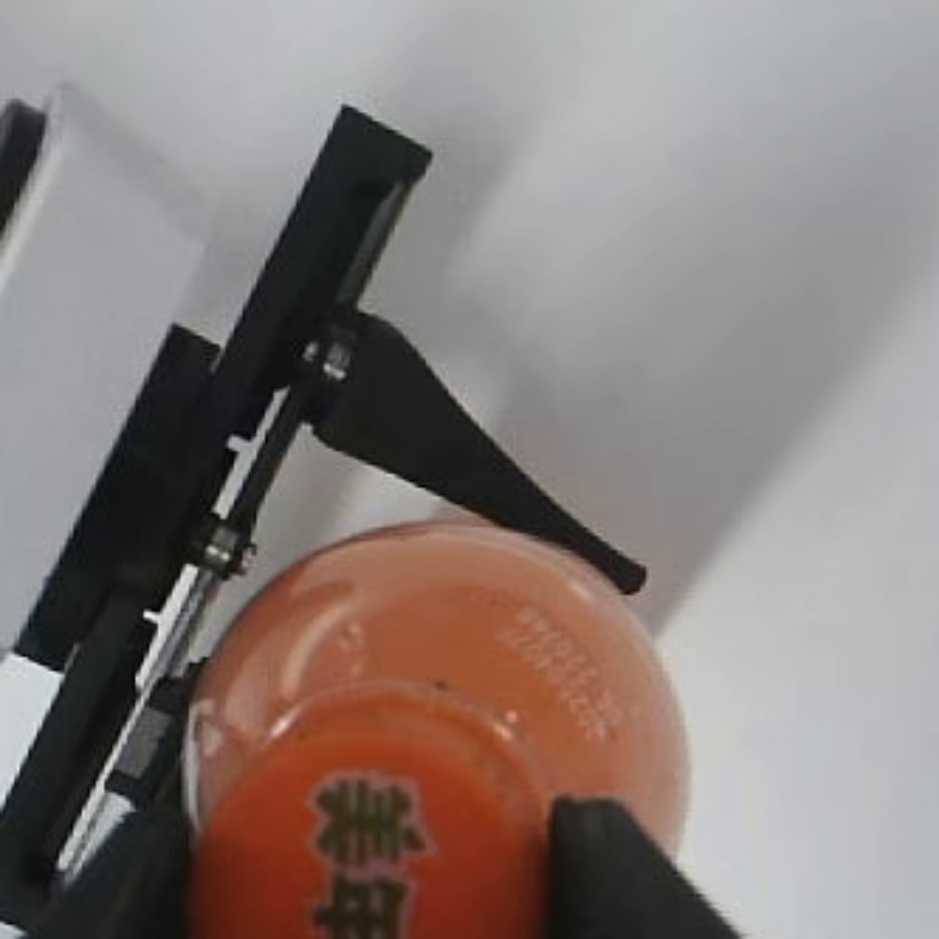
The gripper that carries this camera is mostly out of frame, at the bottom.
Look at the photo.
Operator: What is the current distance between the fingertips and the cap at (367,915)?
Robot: approximately 1.0 centimeters
